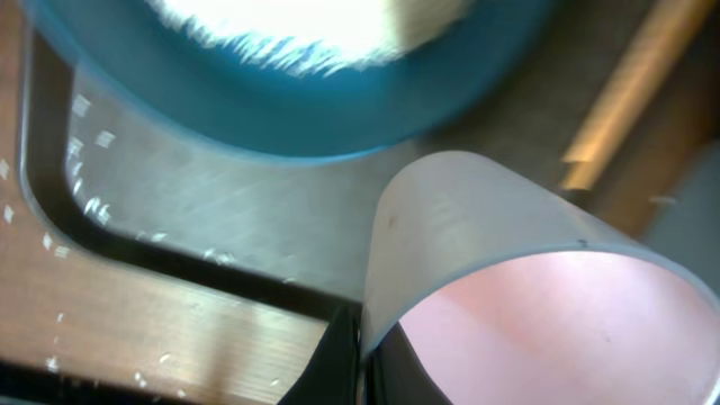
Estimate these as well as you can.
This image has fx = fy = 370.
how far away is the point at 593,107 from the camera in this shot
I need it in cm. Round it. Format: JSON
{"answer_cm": 20}

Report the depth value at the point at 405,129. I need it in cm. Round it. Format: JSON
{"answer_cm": 16}

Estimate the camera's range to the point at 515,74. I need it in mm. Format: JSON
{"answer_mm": 189}

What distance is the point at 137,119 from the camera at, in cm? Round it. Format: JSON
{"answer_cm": 19}

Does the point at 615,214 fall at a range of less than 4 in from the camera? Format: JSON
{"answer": false}

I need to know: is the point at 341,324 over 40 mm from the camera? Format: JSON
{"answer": true}

